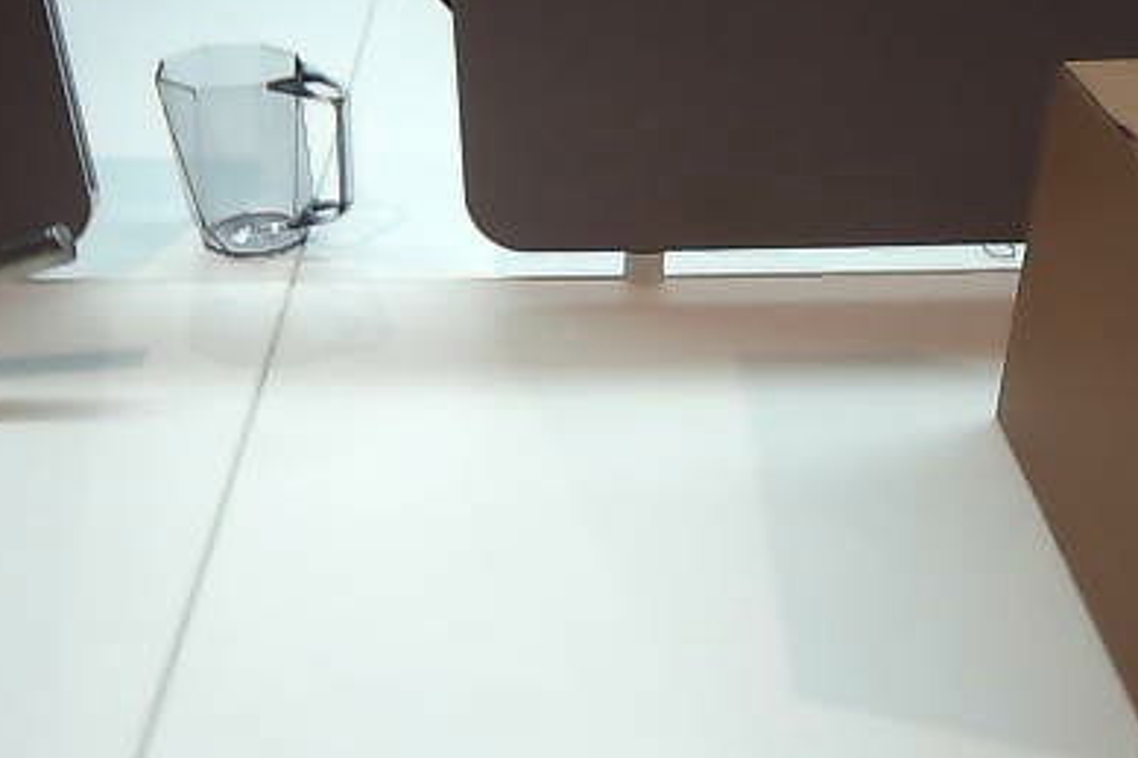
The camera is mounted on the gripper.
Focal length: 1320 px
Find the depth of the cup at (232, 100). approximately 73.7cm
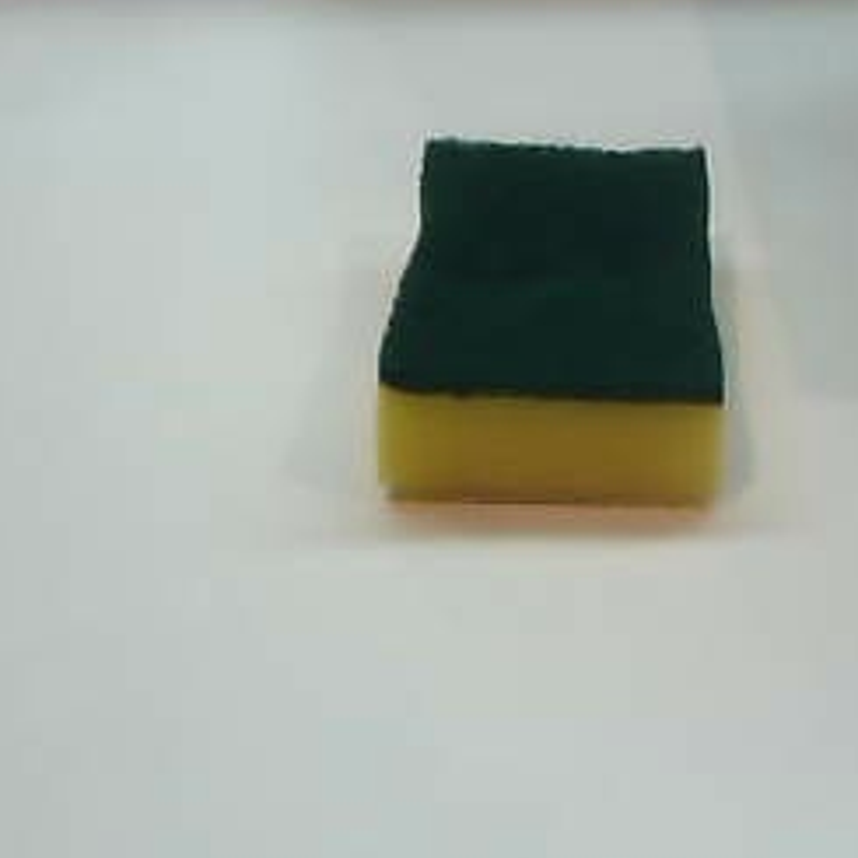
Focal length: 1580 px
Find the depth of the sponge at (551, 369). approximately 31.8cm
